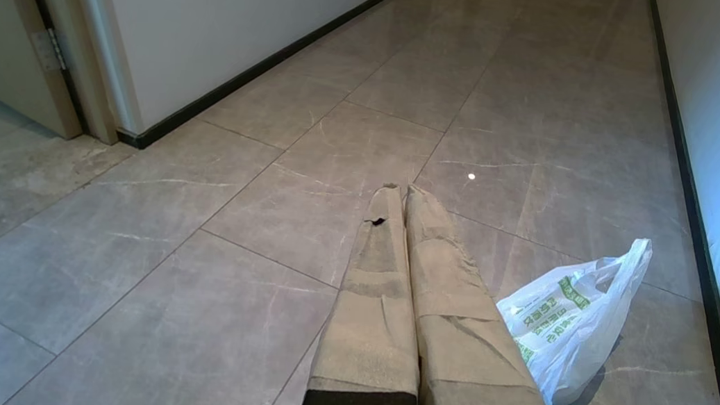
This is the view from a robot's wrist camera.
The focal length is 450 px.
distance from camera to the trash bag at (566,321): 32.2 inches
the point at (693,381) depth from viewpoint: 36.7 inches
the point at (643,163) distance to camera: 63.0 inches
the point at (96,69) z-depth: 47.5 inches
